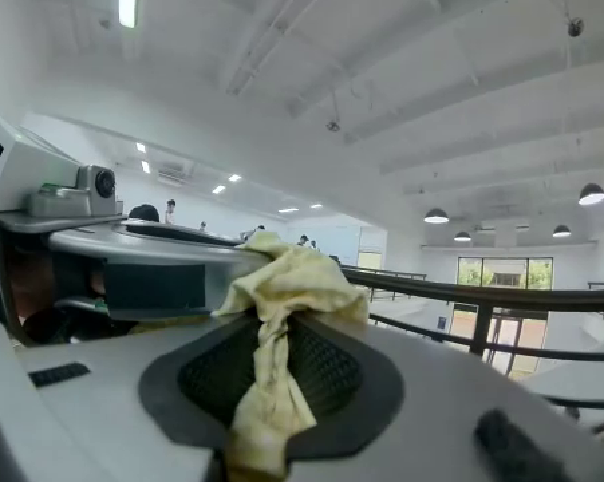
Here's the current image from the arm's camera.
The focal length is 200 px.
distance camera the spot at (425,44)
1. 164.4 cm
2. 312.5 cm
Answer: 1
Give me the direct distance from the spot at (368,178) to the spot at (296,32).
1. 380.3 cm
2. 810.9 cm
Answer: 1
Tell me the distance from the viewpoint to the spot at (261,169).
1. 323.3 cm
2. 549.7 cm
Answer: 1
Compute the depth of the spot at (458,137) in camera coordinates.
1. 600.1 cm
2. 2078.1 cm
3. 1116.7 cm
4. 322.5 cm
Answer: 4
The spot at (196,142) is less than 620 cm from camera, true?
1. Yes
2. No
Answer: 1
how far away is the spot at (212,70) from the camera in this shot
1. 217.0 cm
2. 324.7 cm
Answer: 1
